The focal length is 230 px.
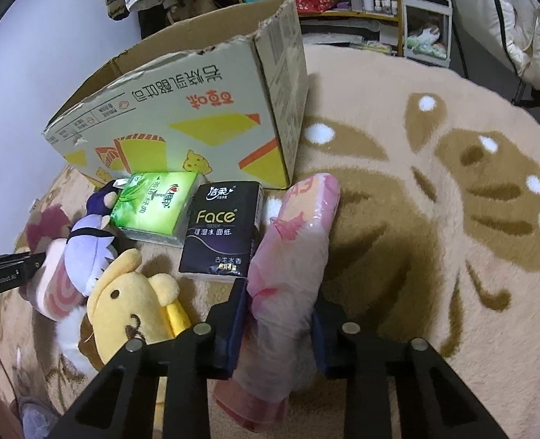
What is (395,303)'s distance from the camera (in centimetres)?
11.0

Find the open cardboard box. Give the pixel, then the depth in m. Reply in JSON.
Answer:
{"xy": [187, 127], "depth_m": 0.119}

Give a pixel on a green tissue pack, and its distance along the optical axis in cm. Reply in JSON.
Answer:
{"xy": [153, 210], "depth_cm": 14.5}

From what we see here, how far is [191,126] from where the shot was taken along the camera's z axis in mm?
118

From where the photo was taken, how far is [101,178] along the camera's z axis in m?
0.20

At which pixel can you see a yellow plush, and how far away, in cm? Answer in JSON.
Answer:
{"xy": [135, 307], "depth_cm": 10.4}

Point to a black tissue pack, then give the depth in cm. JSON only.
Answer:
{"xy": [221, 232], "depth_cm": 13.5}

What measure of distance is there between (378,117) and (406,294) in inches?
6.30

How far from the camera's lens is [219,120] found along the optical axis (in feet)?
0.37

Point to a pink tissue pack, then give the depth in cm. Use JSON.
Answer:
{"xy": [296, 247], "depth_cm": 10.4}

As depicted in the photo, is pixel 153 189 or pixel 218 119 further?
pixel 153 189

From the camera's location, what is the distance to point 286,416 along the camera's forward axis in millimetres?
91

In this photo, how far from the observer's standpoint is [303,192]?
126 millimetres

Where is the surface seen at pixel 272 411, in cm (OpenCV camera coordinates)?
(0.1, 9.3, 8.3)

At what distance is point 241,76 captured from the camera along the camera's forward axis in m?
0.09

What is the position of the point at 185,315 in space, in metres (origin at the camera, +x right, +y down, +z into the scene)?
(-0.052, 0.058, 0.126)

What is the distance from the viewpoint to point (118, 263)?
122 millimetres

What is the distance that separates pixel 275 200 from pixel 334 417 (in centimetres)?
14.5

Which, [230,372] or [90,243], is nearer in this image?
[230,372]

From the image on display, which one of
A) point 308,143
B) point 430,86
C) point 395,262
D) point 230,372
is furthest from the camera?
point 430,86

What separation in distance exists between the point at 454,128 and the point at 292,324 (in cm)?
21.5

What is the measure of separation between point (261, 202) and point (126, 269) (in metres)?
0.10
